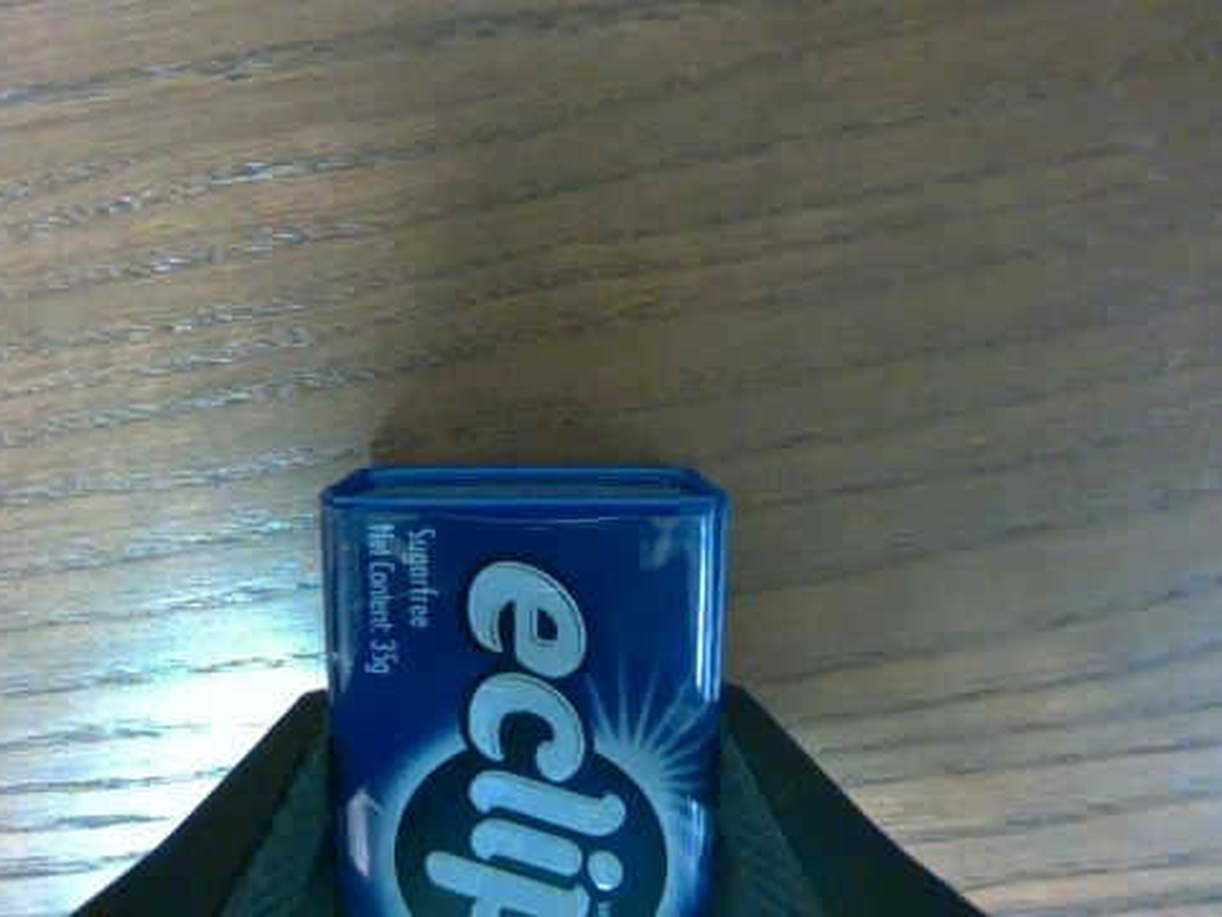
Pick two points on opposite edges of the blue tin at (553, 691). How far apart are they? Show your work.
Actual size ~ 3.6 cm
Edges: (332, 691), (719, 691)
Size in the image = 719 - 332 = 387 px
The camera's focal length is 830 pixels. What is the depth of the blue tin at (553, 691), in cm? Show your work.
Depth = focal length * actual size / size in the image = 830 * 3.6 / 387 = 7.7 cm
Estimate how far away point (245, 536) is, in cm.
10.0
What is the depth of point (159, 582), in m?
0.101
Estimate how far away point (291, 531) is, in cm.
9.9
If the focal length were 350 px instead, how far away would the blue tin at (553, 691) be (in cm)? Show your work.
Depth = focal length * actual size / size in the image = 350 * 3.6 / 387 = 3.3 cm
